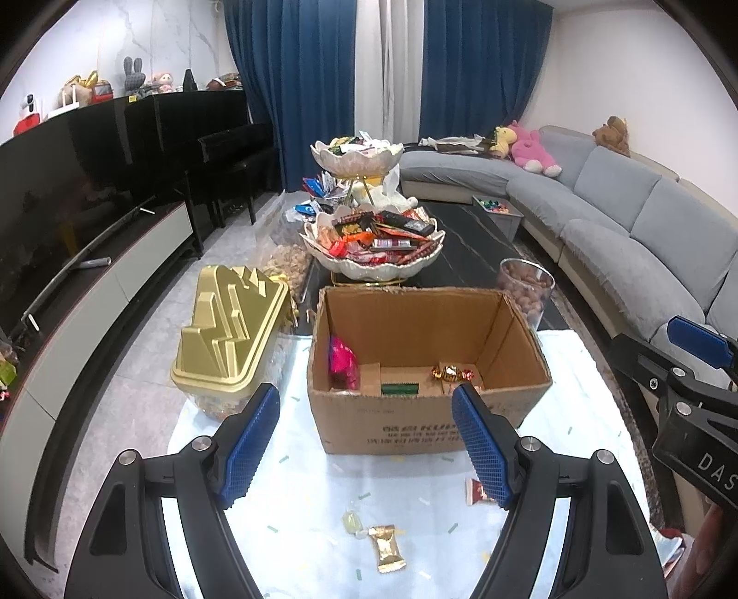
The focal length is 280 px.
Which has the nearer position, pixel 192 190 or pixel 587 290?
pixel 587 290

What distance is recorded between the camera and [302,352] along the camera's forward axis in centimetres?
45.3

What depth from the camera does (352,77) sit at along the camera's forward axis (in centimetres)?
176.5

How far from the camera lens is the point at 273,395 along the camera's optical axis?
107 millimetres

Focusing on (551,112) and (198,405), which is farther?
(551,112)

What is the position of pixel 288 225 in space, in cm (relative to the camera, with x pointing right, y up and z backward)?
(-16.9, 19.3, -58.8)

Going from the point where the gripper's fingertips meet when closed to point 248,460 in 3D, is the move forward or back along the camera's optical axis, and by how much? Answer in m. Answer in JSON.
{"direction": "back", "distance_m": 0.053}

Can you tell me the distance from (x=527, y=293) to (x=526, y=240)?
5.134ft

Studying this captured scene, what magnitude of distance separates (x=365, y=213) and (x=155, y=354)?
1.04 meters

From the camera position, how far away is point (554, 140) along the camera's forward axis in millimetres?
1710

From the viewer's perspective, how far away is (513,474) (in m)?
0.06

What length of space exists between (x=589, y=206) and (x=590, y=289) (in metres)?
0.79

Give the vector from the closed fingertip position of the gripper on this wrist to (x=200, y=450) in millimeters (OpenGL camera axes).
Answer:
(-49, -7, 63)

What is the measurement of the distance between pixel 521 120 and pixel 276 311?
2.96 metres

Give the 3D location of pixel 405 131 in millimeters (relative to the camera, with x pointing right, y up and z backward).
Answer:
(358, 1637, -2157)

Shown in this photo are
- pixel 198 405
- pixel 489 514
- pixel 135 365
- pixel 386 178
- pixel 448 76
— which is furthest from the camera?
pixel 448 76

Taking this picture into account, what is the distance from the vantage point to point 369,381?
39.5 centimetres

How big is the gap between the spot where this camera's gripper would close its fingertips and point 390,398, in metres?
0.10

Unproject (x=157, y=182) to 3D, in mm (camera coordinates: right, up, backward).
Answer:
(-1244, 780, -1225)

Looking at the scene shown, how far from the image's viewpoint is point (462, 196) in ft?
5.68

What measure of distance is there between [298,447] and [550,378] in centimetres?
30.7

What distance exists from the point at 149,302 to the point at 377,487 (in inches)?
56.12

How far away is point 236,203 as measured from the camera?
205.9cm

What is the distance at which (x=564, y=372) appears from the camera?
402 mm

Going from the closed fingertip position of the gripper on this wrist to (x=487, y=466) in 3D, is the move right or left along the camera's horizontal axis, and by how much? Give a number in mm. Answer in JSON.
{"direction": "right", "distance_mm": 39}

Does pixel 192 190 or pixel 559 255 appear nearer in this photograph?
pixel 559 255

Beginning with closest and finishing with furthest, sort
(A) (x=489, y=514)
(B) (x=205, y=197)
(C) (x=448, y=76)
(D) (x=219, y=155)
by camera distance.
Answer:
(A) (x=489, y=514), (D) (x=219, y=155), (B) (x=205, y=197), (C) (x=448, y=76)
